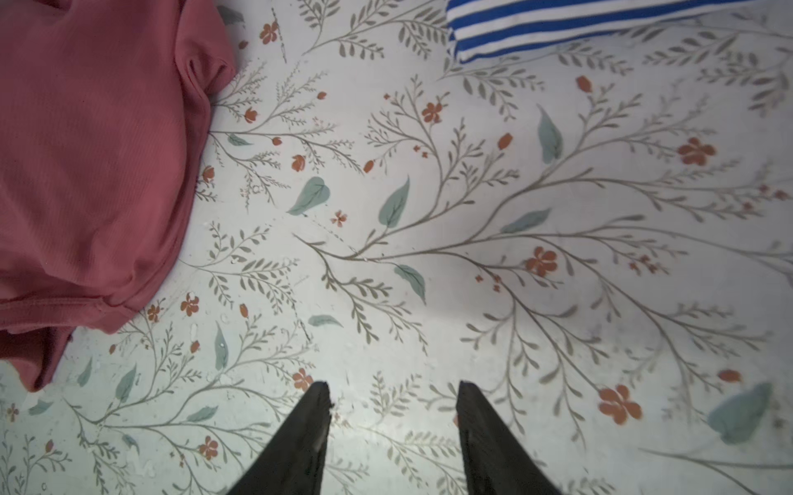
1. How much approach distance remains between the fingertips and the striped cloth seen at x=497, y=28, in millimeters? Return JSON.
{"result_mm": 114}
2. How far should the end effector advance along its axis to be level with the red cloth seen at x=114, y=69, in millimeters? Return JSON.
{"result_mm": 144}
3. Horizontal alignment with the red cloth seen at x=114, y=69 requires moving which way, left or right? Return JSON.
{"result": "left"}
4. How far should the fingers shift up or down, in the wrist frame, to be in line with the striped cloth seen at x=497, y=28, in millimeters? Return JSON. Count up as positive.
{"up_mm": 116}
